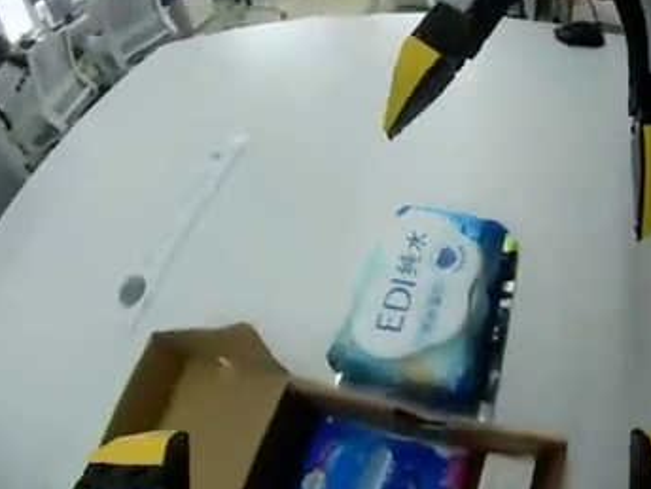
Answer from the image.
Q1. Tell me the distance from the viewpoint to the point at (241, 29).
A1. 34.6 inches or so.

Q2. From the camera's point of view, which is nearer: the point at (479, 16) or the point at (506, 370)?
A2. It looks like the point at (479, 16) is nearer.

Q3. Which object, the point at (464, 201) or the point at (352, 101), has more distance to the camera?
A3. The point at (352, 101) is more distant.

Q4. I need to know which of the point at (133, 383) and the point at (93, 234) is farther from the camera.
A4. I think the point at (93, 234).

